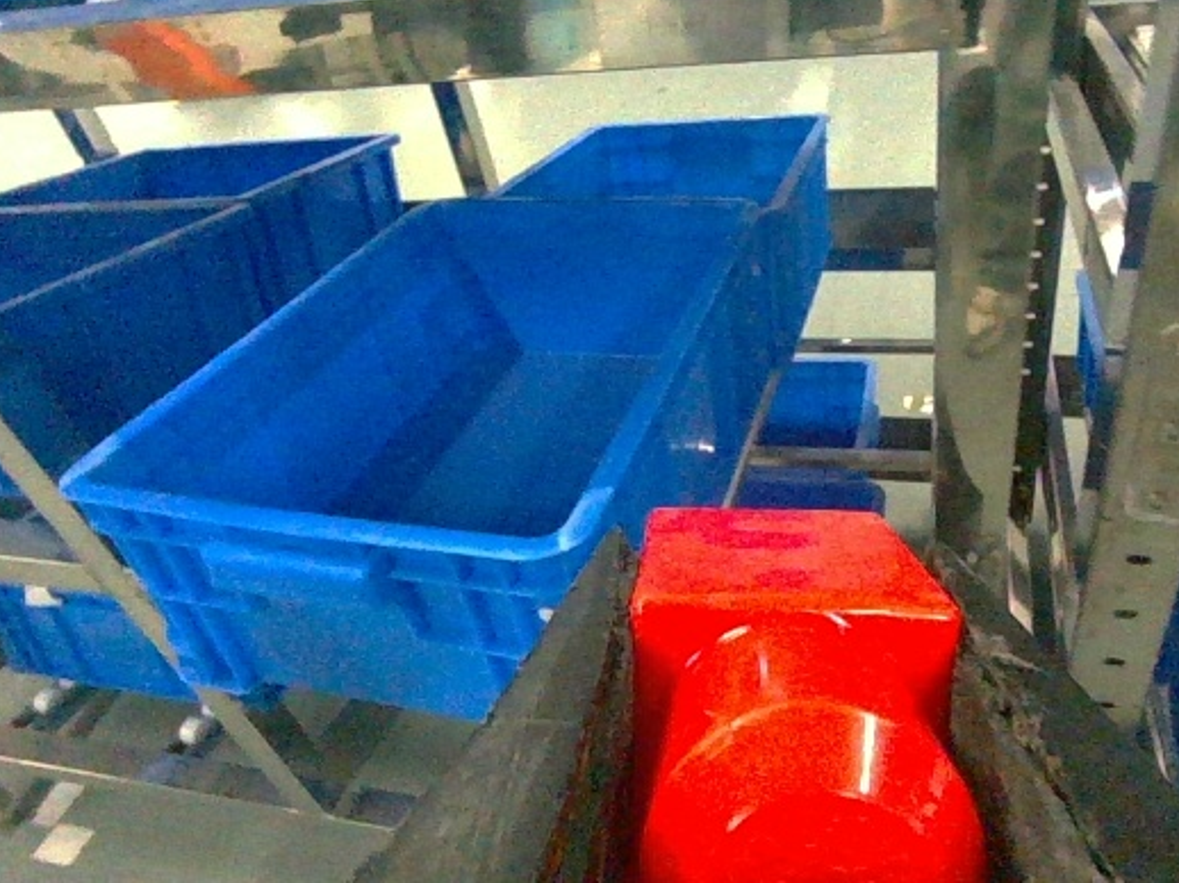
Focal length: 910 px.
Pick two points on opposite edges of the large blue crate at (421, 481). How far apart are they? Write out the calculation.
Physical span ≈ 49.3 cm
Opposite edges: (181, 661), (752, 236)
Apparent span = √((752 - 181)² + (661 - 236)²) = 712 px
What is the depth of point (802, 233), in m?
0.951
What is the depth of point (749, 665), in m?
0.078
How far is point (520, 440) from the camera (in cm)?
79.6
